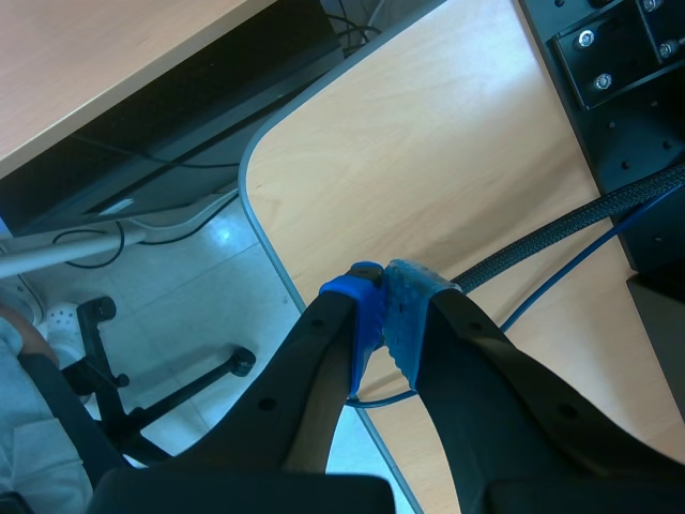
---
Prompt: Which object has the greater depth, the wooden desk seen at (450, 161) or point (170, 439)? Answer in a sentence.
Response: I think point (170, 439).

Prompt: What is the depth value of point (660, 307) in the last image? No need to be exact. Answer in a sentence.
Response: I'd estimate 29 cm.

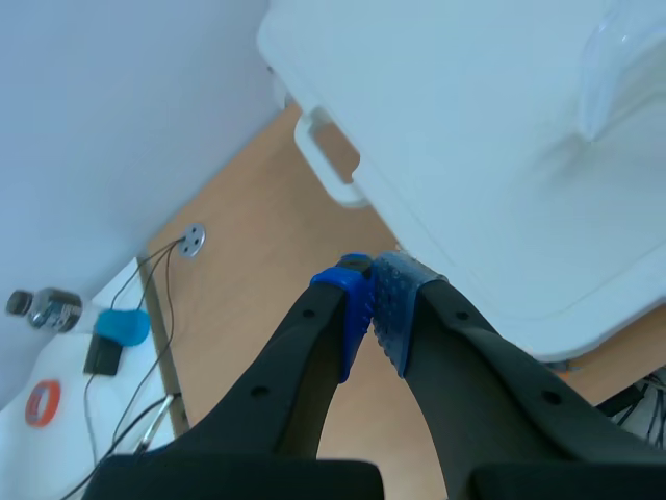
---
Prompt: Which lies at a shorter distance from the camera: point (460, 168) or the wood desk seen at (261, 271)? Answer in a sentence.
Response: The nearer one is point (460, 168).

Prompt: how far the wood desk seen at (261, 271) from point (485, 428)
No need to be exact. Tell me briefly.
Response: Around 63 cm, point to point.

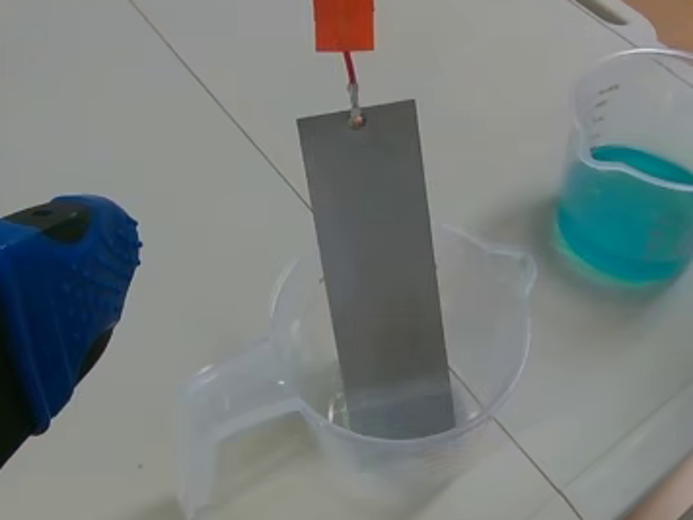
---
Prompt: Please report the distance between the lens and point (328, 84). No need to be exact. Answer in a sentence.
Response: I'd estimate 48 cm.

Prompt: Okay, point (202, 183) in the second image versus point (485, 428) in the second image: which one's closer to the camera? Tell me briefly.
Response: Point (485, 428) in the second image.

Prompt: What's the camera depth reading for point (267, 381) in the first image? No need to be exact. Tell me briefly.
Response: Close to 7 cm.

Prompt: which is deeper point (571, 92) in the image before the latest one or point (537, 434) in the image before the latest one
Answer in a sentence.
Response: I'd go with point (571, 92) in the image before the latest one.

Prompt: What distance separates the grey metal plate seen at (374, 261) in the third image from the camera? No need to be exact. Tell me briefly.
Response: Close to 30 cm.

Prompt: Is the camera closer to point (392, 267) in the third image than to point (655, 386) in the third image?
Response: Yes.

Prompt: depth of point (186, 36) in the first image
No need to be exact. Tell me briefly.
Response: About 32 cm.

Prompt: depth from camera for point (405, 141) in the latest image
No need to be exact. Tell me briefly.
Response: Around 28 cm.

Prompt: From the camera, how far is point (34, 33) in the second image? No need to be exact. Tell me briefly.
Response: 55 cm or so.

